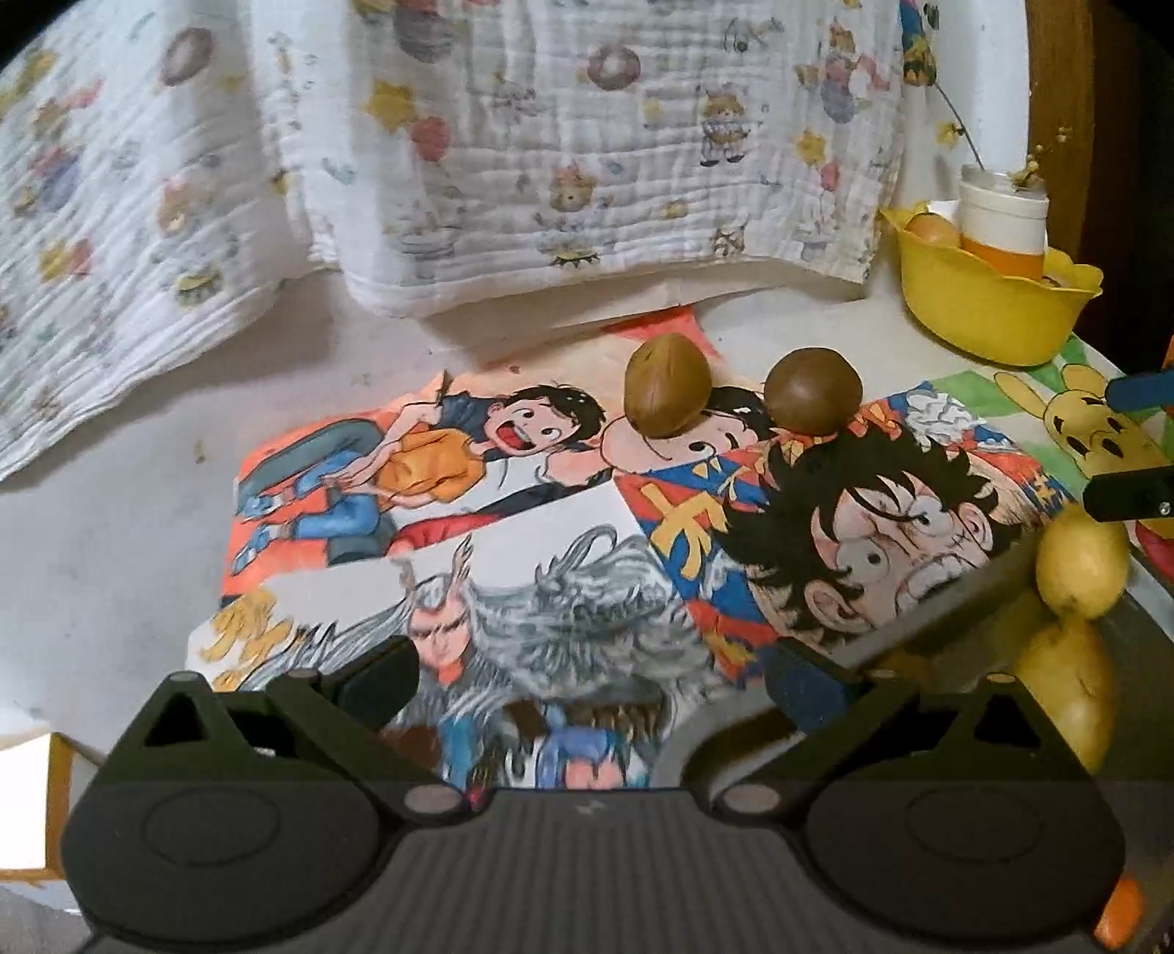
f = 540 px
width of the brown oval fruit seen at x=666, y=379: 54 millimetres
